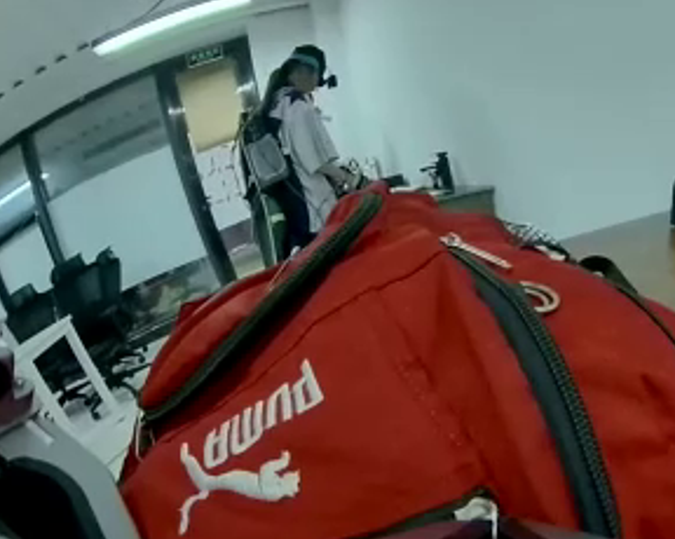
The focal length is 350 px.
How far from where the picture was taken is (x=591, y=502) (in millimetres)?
69

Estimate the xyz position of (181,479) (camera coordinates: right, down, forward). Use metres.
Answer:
(-0.075, 0.085, 0.148)

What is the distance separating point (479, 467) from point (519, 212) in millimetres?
1358

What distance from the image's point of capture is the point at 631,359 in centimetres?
10.0

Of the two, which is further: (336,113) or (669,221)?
(336,113)

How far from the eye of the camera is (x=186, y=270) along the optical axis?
4116 millimetres

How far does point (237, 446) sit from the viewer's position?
14.2cm

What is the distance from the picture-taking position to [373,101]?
9.226 ft

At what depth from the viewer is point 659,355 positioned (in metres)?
0.097

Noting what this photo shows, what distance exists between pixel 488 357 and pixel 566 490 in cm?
5.3

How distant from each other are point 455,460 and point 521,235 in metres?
0.186

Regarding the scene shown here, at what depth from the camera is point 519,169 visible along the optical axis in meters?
1.194

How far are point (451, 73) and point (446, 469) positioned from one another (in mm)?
1773

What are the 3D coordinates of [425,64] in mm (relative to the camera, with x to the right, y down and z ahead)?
(365, -1066, 1765)

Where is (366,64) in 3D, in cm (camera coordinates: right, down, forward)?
(12.3, -160.0, 279.4)

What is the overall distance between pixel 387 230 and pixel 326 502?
0.141 metres

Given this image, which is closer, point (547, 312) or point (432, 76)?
point (547, 312)

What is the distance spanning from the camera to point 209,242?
4.108 meters

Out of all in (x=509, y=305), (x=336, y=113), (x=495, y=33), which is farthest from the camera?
(x=336, y=113)

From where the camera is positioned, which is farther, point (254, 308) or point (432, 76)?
point (432, 76)

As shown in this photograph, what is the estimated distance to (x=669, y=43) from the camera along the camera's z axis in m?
0.489

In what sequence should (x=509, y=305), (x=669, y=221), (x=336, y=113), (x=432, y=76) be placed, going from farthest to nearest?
(x=336, y=113), (x=432, y=76), (x=669, y=221), (x=509, y=305)

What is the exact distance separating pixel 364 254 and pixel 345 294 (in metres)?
0.027
